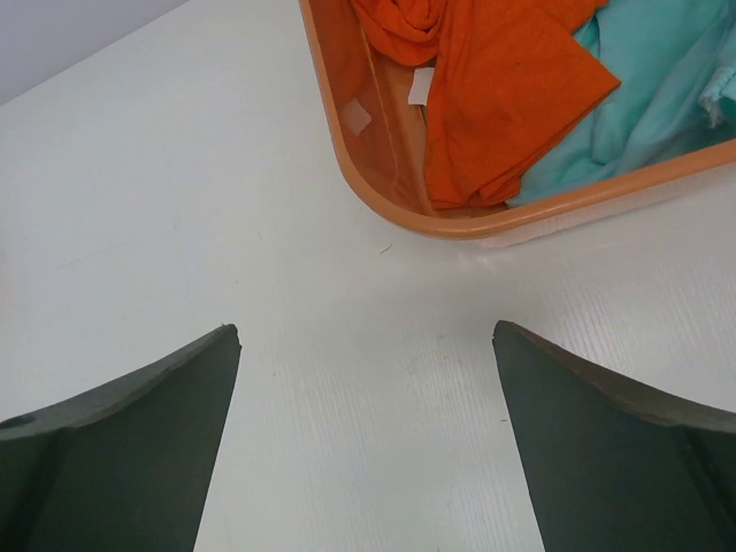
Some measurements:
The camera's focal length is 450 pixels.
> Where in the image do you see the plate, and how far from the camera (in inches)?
I don't see the plate anywhere in the frame.
> Say the depth of point (x=132, y=170).
About 20.6 inches from the camera.
> Locate an orange tub with one point.
(x=380, y=196)
> What distance is point (x=182, y=490) from the camera at?
4.1 inches.
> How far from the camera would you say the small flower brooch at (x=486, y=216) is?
I don't see the small flower brooch anywhere in the frame.
